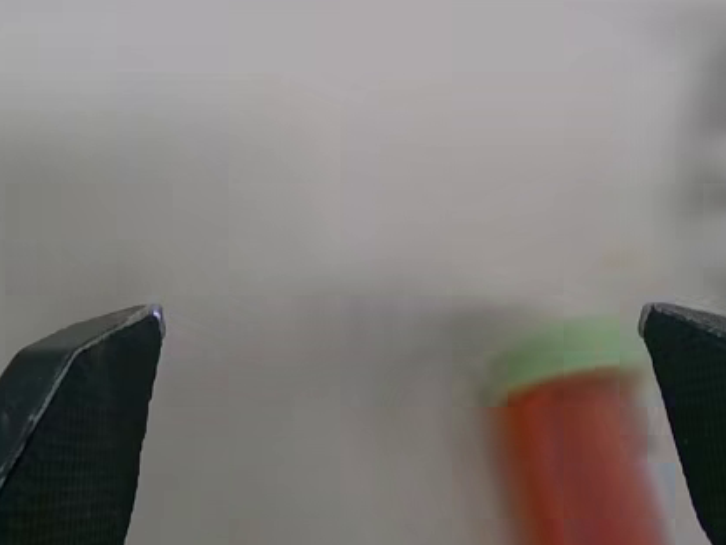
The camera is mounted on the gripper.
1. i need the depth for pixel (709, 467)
~3.3 inches
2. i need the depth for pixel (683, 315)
~3.6 inches
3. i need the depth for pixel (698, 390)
~3.4 inches
